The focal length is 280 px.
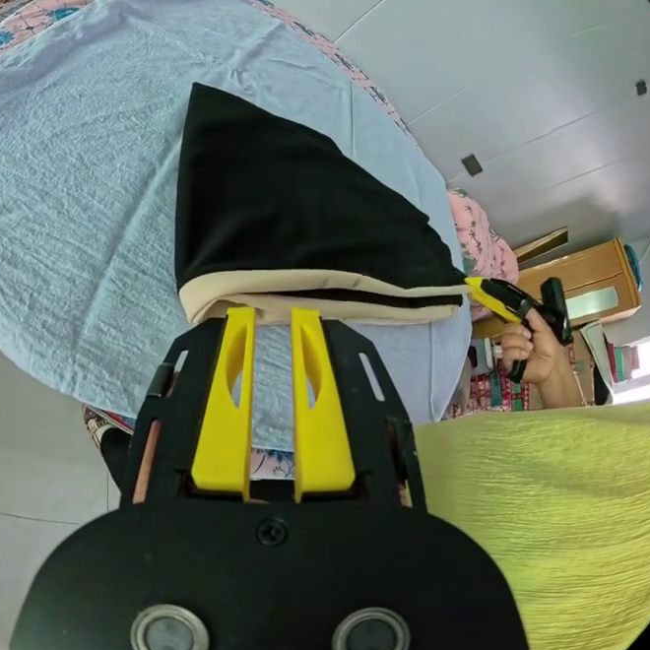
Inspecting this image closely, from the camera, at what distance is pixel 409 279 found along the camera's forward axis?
518 millimetres

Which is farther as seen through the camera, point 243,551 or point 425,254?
point 425,254

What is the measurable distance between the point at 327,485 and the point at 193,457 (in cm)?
3.5

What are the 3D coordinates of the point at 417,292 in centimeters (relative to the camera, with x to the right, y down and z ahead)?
(16.6, -5.8, 49.0)

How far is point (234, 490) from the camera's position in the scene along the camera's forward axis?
5.9cm

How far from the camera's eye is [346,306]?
372mm

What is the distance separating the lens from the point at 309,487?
63mm

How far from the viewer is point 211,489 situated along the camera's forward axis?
5.8cm

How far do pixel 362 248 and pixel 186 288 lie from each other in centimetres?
30.3

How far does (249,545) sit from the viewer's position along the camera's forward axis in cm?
4.3

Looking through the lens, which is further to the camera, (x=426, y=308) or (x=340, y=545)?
(x=426, y=308)

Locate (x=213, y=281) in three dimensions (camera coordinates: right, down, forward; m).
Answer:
(-0.105, -0.042, 0.246)

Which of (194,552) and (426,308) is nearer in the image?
(194,552)

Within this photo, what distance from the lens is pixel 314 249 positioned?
37.3cm

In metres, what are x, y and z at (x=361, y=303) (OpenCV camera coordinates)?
(0.053, -0.029, 0.393)

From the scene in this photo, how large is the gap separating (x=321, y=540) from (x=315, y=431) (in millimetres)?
31

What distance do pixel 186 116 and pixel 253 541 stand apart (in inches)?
16.90

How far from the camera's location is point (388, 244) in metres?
0.51

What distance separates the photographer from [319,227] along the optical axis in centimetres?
39.7

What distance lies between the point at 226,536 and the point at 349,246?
422mm

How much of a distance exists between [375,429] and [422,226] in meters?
0.66
